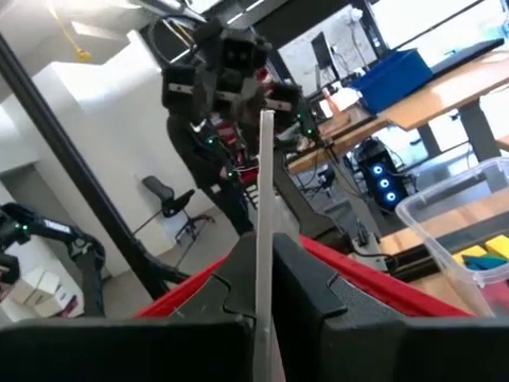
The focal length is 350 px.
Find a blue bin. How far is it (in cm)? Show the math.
Location: (401, 73)
Edge pixels: (363, 100), (422, 58)
Span in the image = sqrt((422 - 363)^2 + (100 - 58)^2) = 72 px
Real span ≈ 43.4 cm
Distance from the camera = focal length * real span / span in the image = 350 * 43.4 / 72 = 211.0 cm
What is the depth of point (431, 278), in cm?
60.5
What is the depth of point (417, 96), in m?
2.12
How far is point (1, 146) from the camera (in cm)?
451.3
